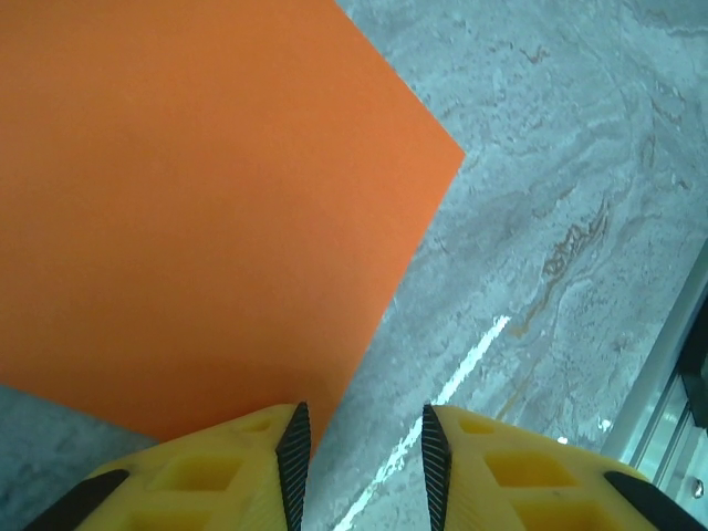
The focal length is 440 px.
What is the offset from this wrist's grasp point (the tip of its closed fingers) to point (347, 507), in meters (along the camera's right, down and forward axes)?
(-0.004, 0.023, 0.012)

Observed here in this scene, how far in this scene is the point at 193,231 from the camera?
0.080 meters

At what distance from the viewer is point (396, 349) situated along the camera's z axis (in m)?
0.111

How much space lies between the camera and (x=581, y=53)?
0.155 metres

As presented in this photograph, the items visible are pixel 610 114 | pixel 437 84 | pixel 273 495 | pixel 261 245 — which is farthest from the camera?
pixel 610 114

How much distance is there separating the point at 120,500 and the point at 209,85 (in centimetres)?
6.9

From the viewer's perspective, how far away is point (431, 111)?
0.114 metres

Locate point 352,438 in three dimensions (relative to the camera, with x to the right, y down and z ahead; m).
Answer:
(-0.002, 0.041, 0.104)

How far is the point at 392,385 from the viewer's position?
0.363 ft

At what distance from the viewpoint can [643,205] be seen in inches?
7.52

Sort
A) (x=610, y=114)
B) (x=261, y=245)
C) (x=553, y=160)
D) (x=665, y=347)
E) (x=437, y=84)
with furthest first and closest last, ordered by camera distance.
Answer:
(x=665, y=347) > (x=610, y=114) > (x=553, y=160) > (x=437, y=84) > (x=261, y=245)

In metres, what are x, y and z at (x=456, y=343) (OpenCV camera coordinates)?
(0.028, 0.022, 0.124)

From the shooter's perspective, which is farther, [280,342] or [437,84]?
[437,84]

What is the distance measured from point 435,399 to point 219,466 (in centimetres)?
6.7

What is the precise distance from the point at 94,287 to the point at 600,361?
0.179m

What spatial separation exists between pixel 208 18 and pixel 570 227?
133 millimetres

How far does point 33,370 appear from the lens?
0.221 feet

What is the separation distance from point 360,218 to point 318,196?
0.012 m

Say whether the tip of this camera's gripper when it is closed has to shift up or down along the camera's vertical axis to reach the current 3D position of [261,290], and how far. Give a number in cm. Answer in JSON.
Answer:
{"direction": "up", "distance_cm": 3.0}

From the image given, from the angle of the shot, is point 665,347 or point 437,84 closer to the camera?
point 437,84

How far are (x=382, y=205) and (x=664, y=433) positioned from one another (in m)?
0.212

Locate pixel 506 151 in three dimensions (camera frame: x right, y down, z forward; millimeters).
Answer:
(45, -35, 133)

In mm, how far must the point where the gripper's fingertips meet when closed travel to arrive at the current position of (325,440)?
13

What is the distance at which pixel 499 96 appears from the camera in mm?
130

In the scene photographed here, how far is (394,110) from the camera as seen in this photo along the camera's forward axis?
10.6 cm

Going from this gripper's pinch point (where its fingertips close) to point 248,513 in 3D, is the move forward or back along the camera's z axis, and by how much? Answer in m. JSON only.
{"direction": "back", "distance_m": 0.040}
